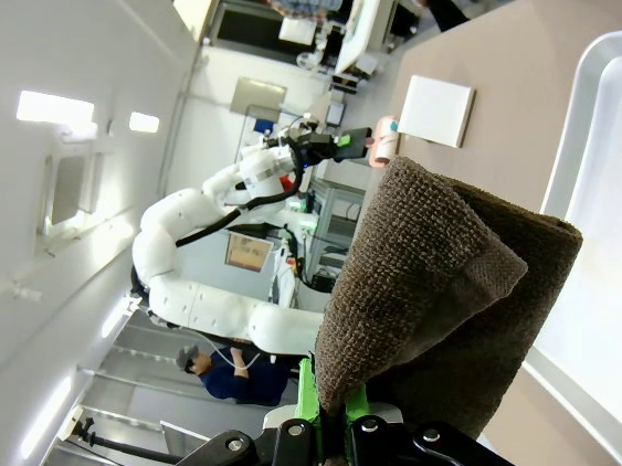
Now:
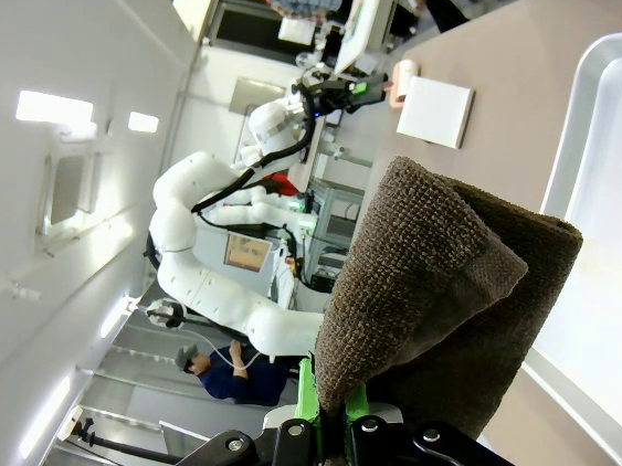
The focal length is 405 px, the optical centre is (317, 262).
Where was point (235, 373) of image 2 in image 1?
[236, 373]
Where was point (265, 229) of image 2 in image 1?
[266, 229]
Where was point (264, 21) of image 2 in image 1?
[265, 21]
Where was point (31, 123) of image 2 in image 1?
[31, 123]
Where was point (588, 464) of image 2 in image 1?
[589, 463]
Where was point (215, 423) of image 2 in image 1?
[216, 423]
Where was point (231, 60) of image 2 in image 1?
[232, 60]
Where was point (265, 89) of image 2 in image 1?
[266, 89]
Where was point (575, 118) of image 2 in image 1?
[575, 117]
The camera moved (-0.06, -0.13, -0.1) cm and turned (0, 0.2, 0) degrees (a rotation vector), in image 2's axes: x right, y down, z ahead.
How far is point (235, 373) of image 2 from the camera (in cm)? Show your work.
Same point in image 1: (236, 373)
Lens distortion: small
With the camera's turn undone = (236, 373) rotated by (0, -0.2, 0) degrees = (235, 373)
Disparity in x = 235 − 235 = 0 px, too small to triangulate
Estimated depth ≈ 272.5 cm
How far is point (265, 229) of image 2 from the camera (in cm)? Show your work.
Same point in image 1: (266, 229)
Lens distortion: small
With the camera's turn undone = (266, 229) rotated by (0, -0.2, 0) degrees = (265, 229)
Disparity in x = 265 − 265 = 0 px, too small to triangulate
Estimated depth ≈ 290.5 cm
